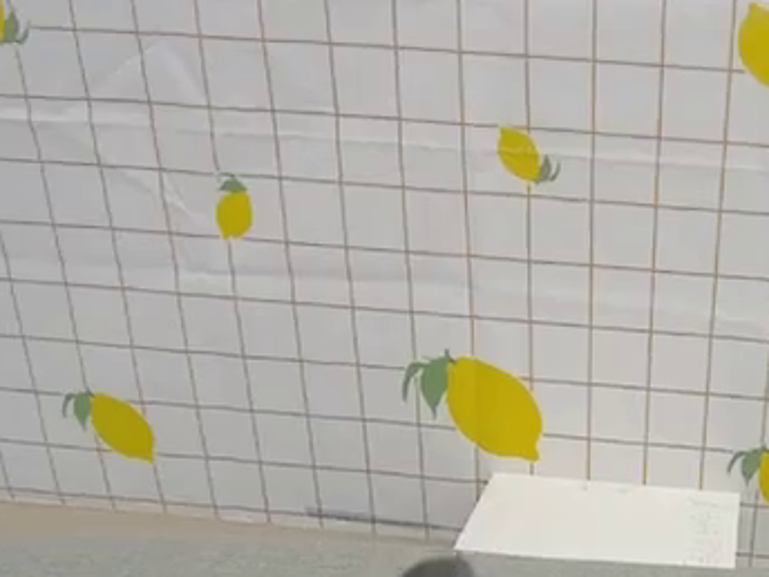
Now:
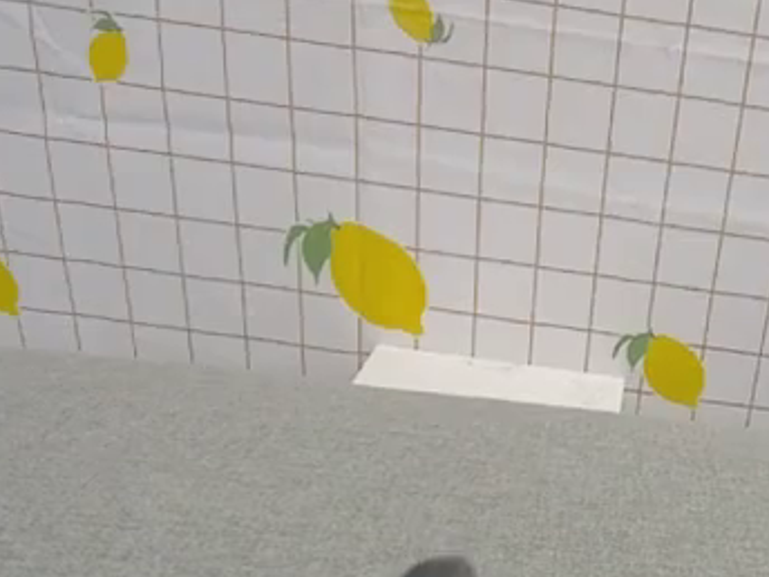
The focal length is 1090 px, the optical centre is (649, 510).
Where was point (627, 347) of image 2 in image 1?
[741, 463]
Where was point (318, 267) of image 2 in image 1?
[436, 401]
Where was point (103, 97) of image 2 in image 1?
[231, 253]
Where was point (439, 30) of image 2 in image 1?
[547, 169]
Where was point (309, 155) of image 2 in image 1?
[425, 295]
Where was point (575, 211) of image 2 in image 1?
[686, 333]
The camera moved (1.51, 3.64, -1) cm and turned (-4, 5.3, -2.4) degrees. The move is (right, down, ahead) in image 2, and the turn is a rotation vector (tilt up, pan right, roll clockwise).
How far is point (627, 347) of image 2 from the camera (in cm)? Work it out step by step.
Match in image 1: (741, 463)
Lens distortion: small
With the camera's turn undone = (741, 463) rotated by (4, -5.3, 2.4) degrees = (644, 388)
Shift in y = 388 − 347 = 41 px
Pixels from centre = 388 − 510 = -122 px
Depth = (focal length × move down − pixels from centre × move ahead) ÷ shift = (1090 × 3.64 − (-122) × (-1)) ÷ 41 = (3967.6 − 122) ÷ 41 = 3845.6 ÷ 41 = 93.8 cm
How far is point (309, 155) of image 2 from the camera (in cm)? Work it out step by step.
Match in image 1: (425, 295)
Lens distortion: small
With the camera's turn undone = (425, 295) rotated by (4, -5.3, 2.4) degrees = (324, 197)
Shift in y = 197 − 155 = 42 px
Pixels from centre = 197 − 510 = -313 px
Depth = (focal length × move down − pixels from centre × move ahead) ÷ shift = (1090 × 3.64 − (-313) × (-1)) ÷ 42 = (3967.6 − 313) ÷ 42 = 3654.6 ÷ 42 = 87.0 cm
